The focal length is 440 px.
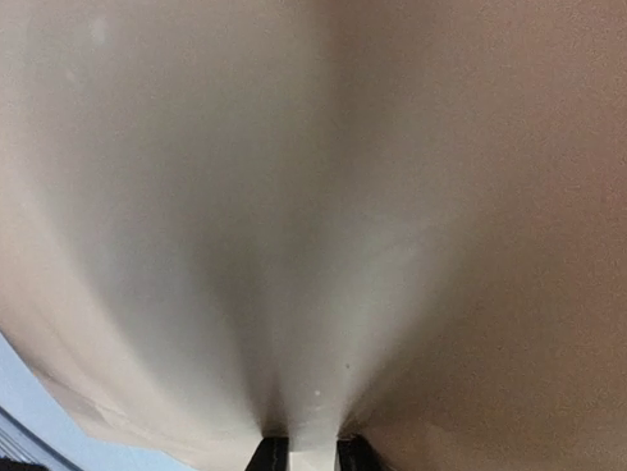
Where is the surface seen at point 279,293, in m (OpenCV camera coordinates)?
(-0.006, 0.010, 0.078)

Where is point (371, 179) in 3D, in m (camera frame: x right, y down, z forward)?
(0.008, -0.008, 0.061)

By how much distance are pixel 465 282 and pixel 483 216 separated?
0.035 feet

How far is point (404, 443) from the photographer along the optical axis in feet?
0.27

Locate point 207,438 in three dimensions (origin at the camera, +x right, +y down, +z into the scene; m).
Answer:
(-0.030, 0.058, 0.114)

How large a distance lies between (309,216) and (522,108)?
0.116ft

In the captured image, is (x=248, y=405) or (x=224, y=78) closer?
(x=224, y=78)

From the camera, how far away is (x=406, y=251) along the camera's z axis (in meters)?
0.06

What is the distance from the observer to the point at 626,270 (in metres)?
0.05

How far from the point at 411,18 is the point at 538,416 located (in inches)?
2.56

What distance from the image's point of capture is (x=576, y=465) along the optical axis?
6.4cm

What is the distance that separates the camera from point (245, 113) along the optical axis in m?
0.07

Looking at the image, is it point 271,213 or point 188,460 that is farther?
point 188,460

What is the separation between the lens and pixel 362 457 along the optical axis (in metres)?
0.08

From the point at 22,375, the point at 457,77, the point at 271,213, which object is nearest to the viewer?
the point at 457,77

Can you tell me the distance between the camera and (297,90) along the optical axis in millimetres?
60

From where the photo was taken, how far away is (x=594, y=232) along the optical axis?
50 millimetres

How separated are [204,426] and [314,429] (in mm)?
37

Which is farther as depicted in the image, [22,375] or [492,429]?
[22,375]

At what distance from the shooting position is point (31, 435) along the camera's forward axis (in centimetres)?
23.7

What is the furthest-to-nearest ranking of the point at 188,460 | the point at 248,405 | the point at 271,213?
the point at 188,460 → the point at 248,405 → the point at 271,213

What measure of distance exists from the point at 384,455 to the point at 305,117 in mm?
71
